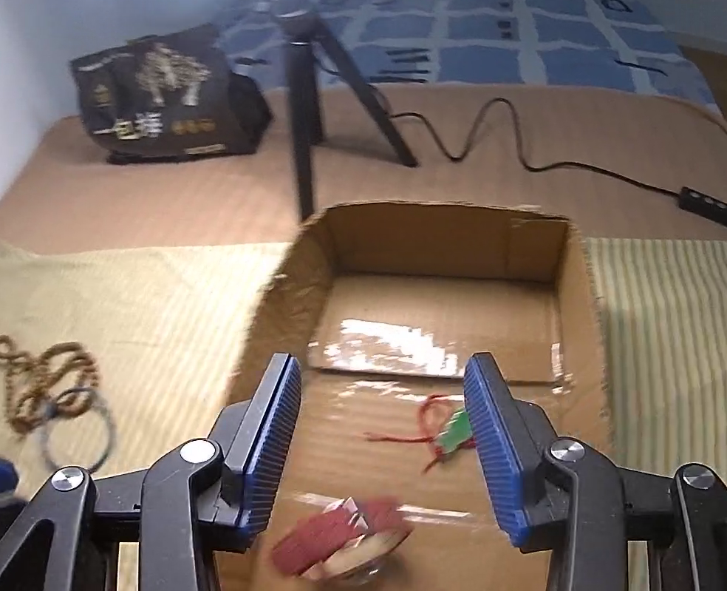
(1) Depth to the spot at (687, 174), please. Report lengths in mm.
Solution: Roughly 337 millimeters.
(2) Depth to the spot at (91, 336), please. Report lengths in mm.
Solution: Roughly 337 millimeters.
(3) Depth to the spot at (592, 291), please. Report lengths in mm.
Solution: Roughly 213 millimeters.
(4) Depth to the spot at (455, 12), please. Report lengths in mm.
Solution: Roughly 670 millimeters.
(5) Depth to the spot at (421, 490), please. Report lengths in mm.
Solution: Roughly 228 millimeters.
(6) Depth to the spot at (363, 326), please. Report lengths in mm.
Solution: Roughly 293 millimeters.
